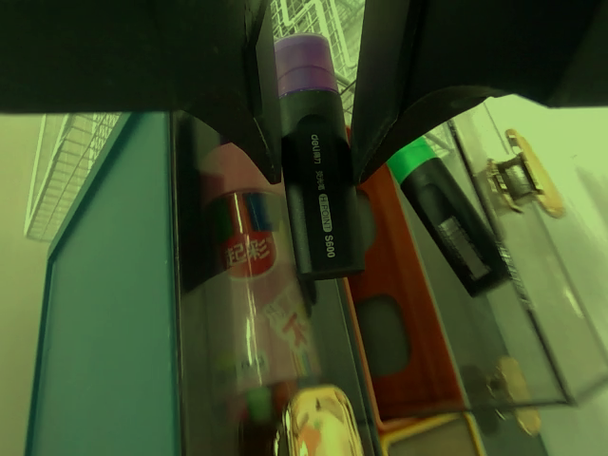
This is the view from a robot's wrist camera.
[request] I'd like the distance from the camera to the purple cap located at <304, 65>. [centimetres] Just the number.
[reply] 13.7
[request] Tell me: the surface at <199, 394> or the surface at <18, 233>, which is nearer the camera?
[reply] surface at <199, 394>
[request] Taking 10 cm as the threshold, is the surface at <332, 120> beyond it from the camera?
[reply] Yes
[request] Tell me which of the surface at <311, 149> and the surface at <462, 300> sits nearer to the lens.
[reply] surface at <311, 149>
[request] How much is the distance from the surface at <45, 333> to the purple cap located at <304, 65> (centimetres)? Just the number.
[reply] 26.6
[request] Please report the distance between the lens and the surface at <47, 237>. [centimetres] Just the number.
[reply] 35.3
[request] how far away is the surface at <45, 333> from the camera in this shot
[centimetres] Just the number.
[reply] 26.8
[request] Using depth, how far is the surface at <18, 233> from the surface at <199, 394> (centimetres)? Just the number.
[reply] 36.5
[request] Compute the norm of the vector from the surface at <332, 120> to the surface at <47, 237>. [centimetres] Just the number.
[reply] 33.7
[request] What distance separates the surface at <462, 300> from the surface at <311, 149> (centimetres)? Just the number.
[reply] 15.7
